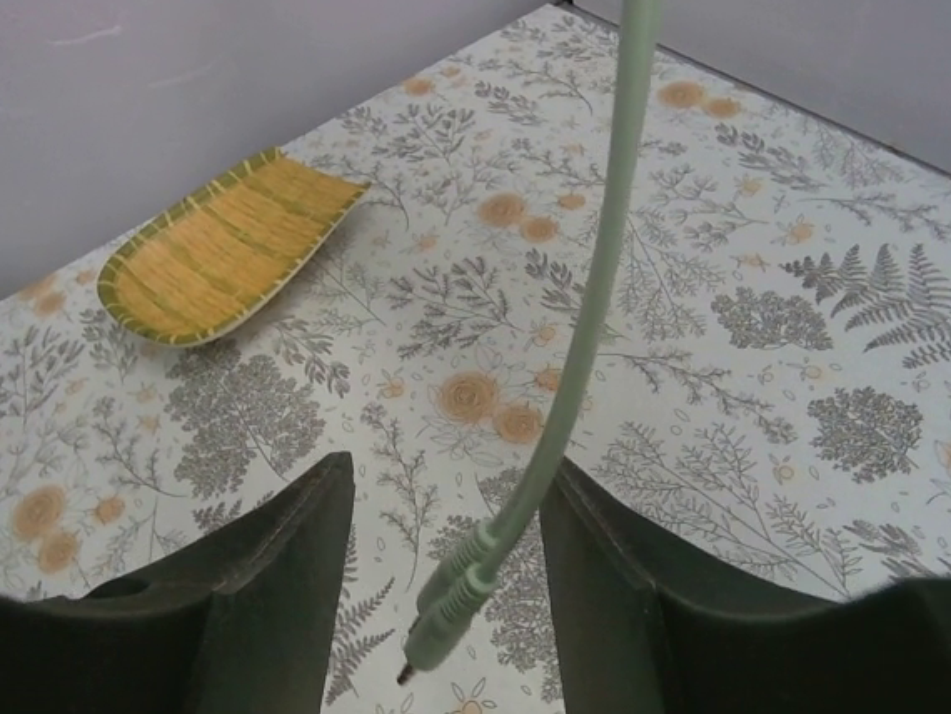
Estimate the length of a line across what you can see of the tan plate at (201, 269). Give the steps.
Real span: about 20.4 cm
Edge pixels: (127, 328), (317, 172)
Span in pixels = sqrt((317 - 127)^2 + (328 - 172)^2) = 246 px
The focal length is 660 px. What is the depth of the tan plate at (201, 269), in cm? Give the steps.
Depth = focal length * real span / span in pixels = 660 * 20.4 / 246 = 54.7 cm
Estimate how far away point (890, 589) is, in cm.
3.5
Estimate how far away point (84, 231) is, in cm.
63.6
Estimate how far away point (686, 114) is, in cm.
55.5
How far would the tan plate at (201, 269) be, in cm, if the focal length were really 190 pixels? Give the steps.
Depth = focal length * real span / span in pixels = 190 * 20.4 / 246 = 15.8 cm
